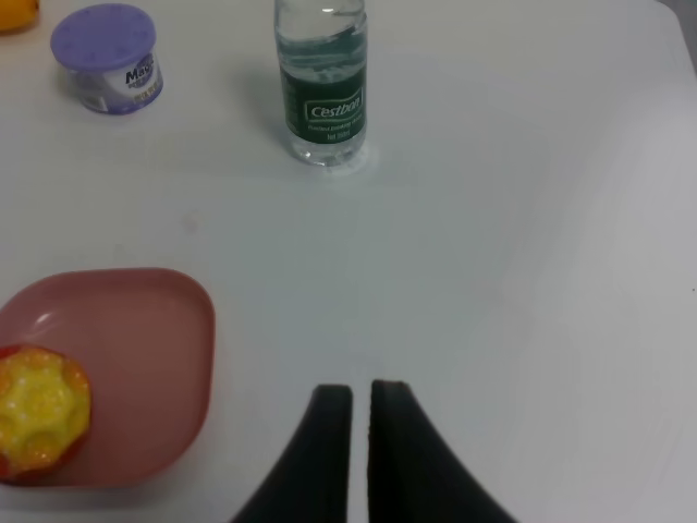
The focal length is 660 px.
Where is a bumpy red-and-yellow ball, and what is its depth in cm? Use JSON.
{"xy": [38, 408], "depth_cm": 31.3}
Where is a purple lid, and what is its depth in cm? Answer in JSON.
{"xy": [105, 53], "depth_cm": 46.4}
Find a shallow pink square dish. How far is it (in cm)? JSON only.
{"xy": [162, 327], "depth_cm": 39.8}
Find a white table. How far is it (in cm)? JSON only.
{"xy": [522, 271], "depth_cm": 42.9}
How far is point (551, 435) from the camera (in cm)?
36.4
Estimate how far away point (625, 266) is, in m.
0.435
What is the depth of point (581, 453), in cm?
35.9
